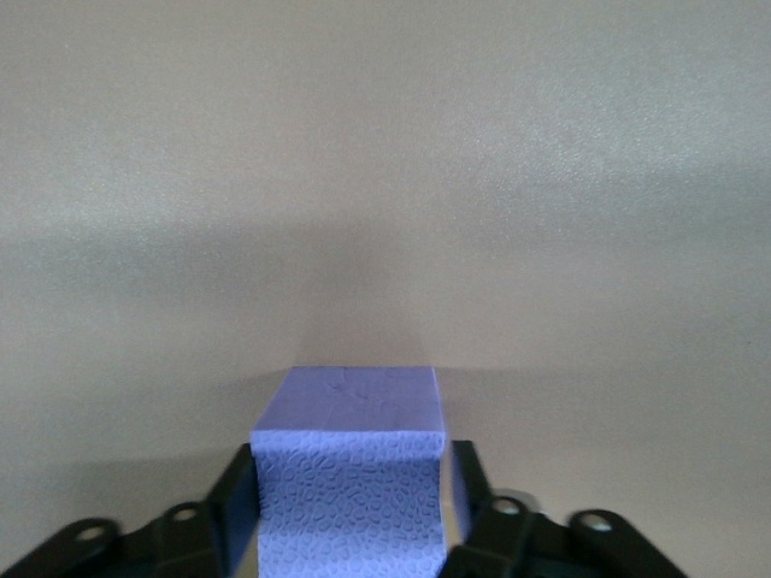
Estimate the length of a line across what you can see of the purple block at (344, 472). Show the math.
True span ≈ 5.3 cm
Edge pixels: (258, 472), (439, 472)
Span in pixels = 439 − 258 = 181 px
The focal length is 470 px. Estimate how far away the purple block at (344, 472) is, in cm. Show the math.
Depth = focal length × true span / span in pixels = 470 × 5.3 / 181 = 13.8 cm
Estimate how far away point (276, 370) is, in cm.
19.5
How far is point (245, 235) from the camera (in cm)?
18.5
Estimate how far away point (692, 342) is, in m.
0.191
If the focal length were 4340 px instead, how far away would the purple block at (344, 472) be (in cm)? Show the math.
Depth = focal length × true span / span in pixels = 4340 × 5.3 / 181 = 127.1 cm
